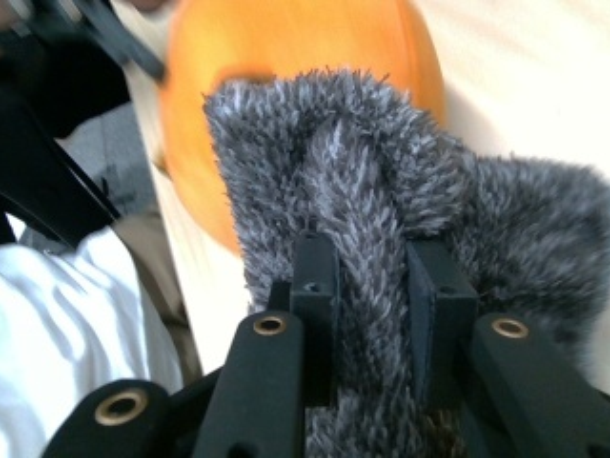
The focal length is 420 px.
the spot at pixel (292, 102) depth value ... 0.08 m.
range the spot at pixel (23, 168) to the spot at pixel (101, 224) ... 0.12 m.
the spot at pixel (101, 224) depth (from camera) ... 0.54 m.
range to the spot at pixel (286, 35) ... 0.13 m.
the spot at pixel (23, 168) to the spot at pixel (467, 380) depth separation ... 0.38 m.
